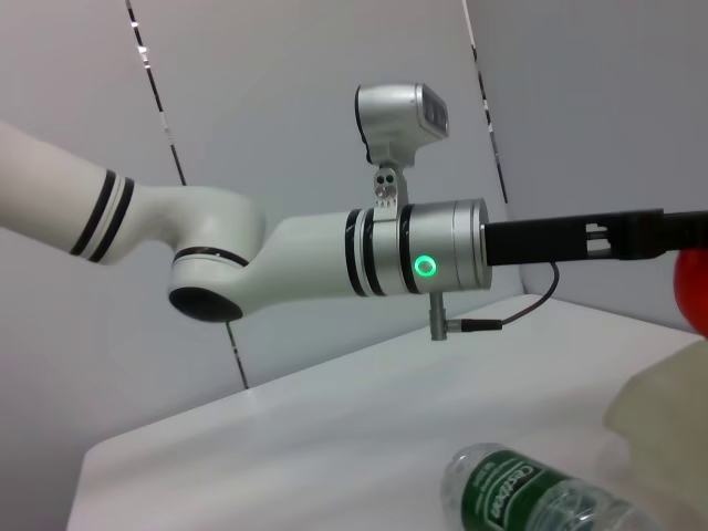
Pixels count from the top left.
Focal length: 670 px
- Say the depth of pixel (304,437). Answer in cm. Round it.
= 65
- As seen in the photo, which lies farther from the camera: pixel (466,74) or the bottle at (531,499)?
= pixel (466,74)
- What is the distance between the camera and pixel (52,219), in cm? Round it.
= 44
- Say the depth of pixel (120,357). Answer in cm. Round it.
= 79
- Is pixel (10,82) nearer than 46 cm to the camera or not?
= no
